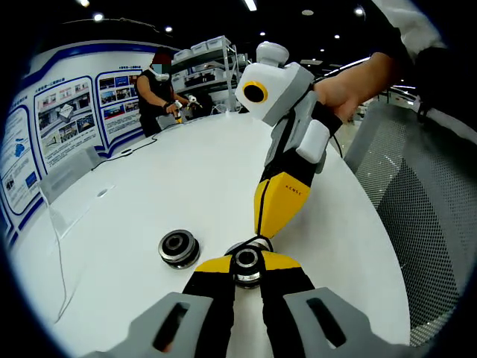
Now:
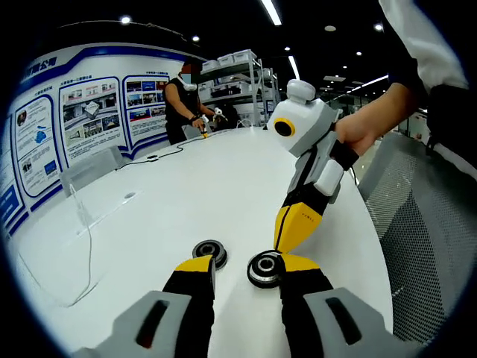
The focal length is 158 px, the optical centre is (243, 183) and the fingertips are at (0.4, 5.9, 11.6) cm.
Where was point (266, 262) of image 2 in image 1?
[246, 255]
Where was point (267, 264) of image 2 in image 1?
[248, 258]
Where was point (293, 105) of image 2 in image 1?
[264, 66]
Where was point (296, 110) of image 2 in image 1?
[267, 71]
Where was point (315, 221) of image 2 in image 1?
[303, 194]
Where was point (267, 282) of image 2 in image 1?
[247, 281]
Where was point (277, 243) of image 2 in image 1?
[259, 225]
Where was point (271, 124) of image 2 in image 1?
[240, 90]
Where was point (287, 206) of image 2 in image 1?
[266, 180]
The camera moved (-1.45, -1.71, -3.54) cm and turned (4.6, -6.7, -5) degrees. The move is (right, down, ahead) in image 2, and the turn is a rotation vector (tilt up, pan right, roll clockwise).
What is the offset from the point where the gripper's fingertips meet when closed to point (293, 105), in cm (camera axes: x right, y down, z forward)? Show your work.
Same point in image 1: (264, 66)
Lens distortion: too large to triangulate
Depth ≈ 15.7 cm
Right of the camera ≈ 5.6 cm
Down from the camera ≈ -8.8 cm
Offset = (right, down, depth) − fingertips = (5.6, -8.8, 15.7) − (0.4, 5.9, 11.6) = (5.2, -14.7, 4.1) cm
If I closed now, would that point be between the fingertips? no
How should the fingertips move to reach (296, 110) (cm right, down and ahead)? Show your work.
Same point in image 1: (267, 71)
Lens distortion: too large to triangulate
Depth ≈ 15.6 cm
Right of the camera ≈ 5.8 cm
Down from the camera ≈ -8.2 cm
Offset = (right, down, depth) − fingertips = (5.8, -8.2, 15.6) − (0.4, 5.9, 11.6) = (5.4, -14.1, 4.0) cm
If I closed now, would that point be between the fingertips? no
